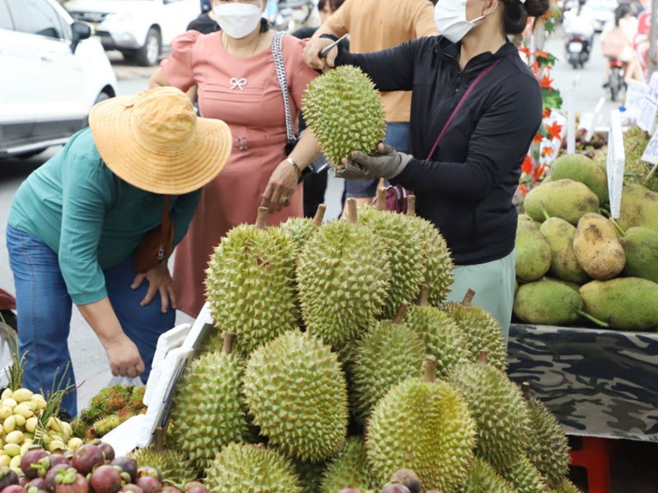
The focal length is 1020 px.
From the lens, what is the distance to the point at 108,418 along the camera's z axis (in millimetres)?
2465

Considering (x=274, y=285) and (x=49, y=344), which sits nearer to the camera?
(x=274, y=285)

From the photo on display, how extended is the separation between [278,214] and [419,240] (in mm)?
1291

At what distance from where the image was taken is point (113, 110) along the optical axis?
2.91 metres

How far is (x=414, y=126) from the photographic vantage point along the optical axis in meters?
3.07

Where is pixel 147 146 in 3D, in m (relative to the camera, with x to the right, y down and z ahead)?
(-0.51, -0.28, 2.83)

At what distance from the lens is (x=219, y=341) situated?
2257 millimetres

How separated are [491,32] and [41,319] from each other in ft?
5.51

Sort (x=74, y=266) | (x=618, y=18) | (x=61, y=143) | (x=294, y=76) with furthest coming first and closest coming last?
(x=618, y=18) → (x=61, y=143) → (x=294, y=76) → (x=74, y=266)

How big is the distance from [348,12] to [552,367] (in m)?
2.48

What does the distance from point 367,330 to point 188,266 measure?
1.51 metres

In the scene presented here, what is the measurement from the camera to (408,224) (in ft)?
7.73

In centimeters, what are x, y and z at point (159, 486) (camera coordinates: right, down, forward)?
(-29, 41, 174)

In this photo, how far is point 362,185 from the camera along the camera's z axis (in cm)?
549

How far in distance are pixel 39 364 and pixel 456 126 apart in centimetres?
158

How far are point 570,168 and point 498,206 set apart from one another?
1.74 metres

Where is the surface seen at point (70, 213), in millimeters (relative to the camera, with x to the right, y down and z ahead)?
(-735, -95, 2882)

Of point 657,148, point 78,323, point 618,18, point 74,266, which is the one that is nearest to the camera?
point 74,266

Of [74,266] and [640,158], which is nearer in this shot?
[74,266]

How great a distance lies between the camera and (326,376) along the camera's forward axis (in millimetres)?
2052

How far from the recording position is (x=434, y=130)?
2983mm

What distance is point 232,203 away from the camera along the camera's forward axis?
362cm

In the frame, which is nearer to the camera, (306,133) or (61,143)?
(306,133)
